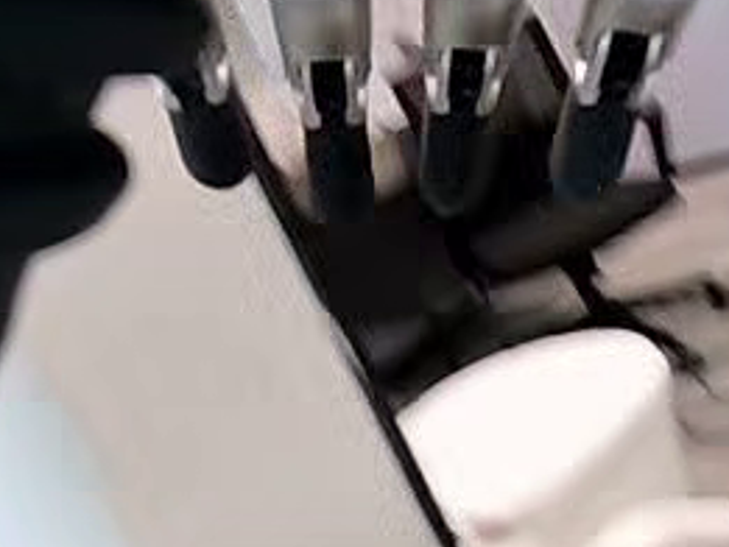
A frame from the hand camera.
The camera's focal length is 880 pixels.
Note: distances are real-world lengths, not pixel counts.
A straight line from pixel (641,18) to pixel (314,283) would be 16.7 cm long.
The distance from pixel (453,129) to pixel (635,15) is 6.9 cm.
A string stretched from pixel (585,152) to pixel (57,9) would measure 15.1 cm.
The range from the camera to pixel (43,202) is 7.0 cm.
